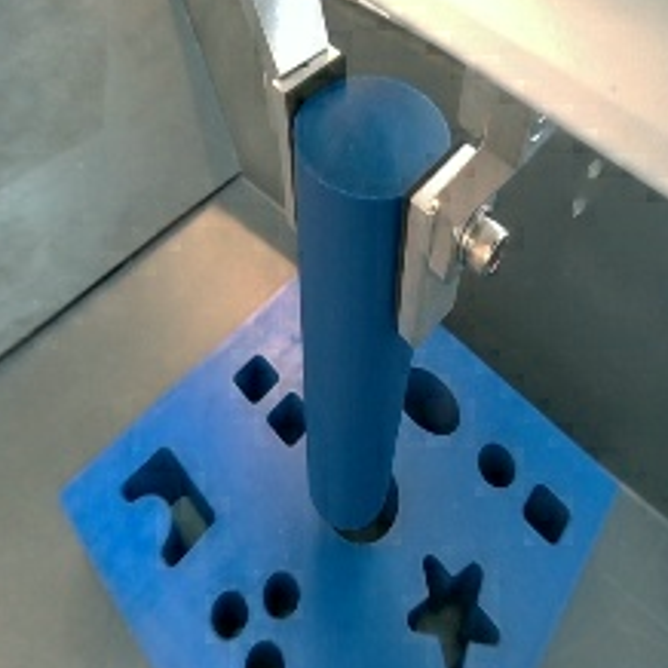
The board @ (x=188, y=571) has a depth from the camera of 24.5 cm.
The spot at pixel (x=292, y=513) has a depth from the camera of 26.2 cm.
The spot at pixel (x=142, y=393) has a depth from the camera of 35.8 cm.
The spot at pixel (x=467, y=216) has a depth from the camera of 10.5 cm.
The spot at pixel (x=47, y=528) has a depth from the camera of 30.6 cm.
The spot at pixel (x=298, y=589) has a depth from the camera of 24.4 cm.
